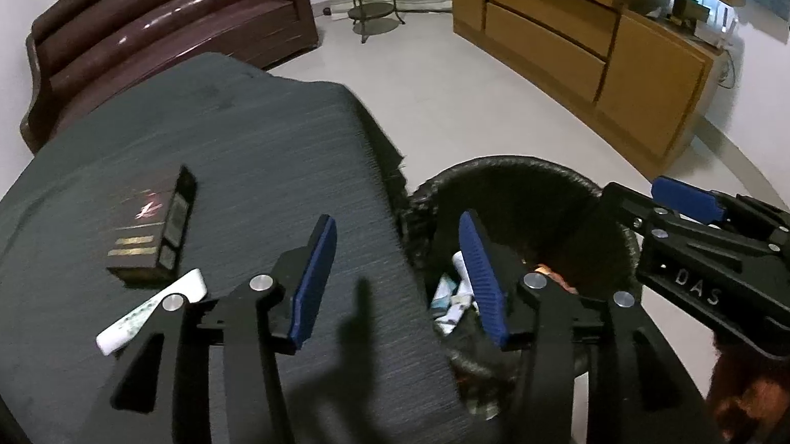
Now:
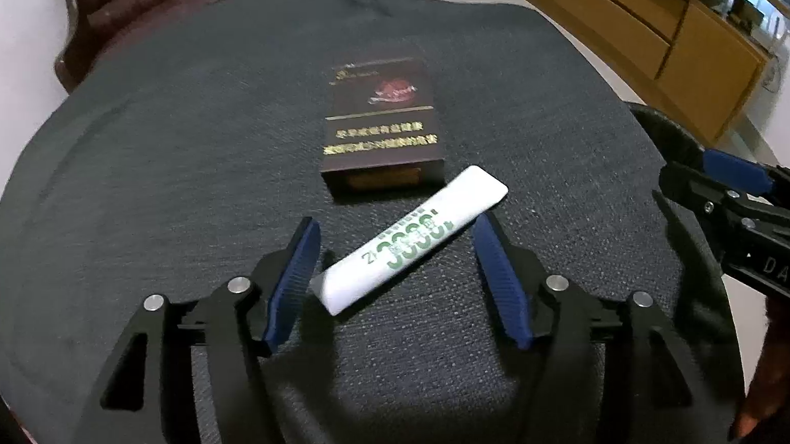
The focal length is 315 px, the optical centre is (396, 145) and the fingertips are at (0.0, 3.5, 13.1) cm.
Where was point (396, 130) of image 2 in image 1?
[140, 241]
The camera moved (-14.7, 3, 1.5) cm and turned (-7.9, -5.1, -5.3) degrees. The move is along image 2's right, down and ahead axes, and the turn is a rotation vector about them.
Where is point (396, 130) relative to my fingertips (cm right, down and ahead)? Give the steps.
Match in image 1: (140, 241)
Lens distortion: too large to triangulate
Depth ≈ 14.2 cm
Right of the camera = (x − centre x) × depth / focal length = (396 − 396) × 14.2 / 315 = 0.0 cm
Down from the camera = (y − centre y) × depth / focal length = (130 − 145) × 14.2 / 315 = -0.7 cm
From the fingertips = (right, down, depth) − fingertips = (0.0, -0.7, 14.2) − (0.0, 3.5, 13.1) = (0.0, -4.2, 1.1) cm
If I closed now, would that point be between the fingertips? no
